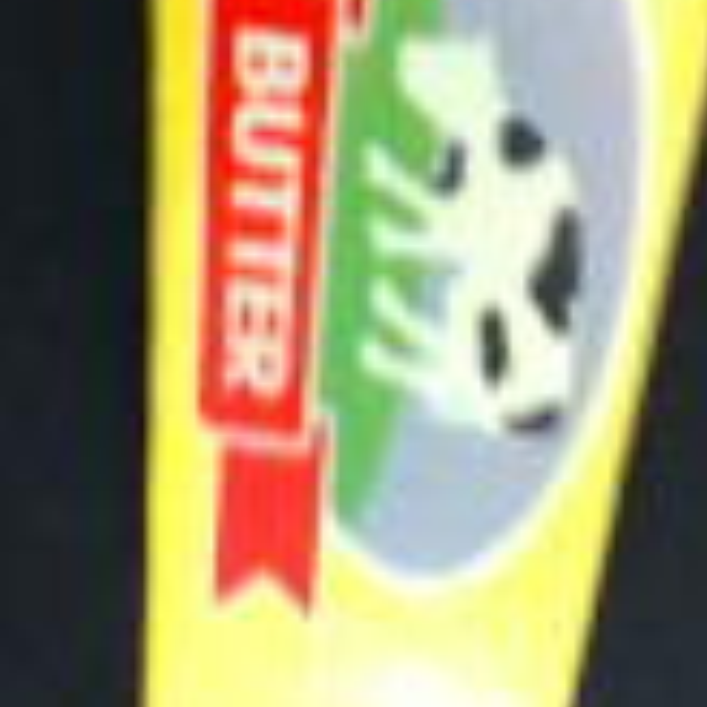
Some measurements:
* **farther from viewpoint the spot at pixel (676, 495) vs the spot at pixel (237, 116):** spot at pixel (676, 495)
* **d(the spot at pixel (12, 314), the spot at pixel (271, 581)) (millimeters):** 27
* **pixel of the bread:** bread not visible
